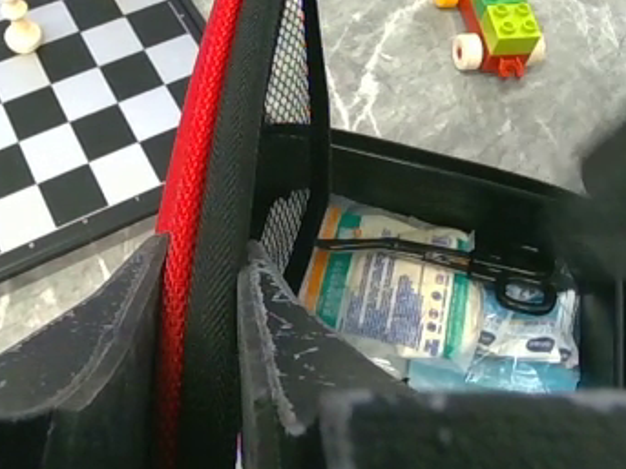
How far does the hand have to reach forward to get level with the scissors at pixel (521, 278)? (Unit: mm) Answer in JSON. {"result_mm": 129}
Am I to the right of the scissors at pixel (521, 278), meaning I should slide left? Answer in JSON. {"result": false}
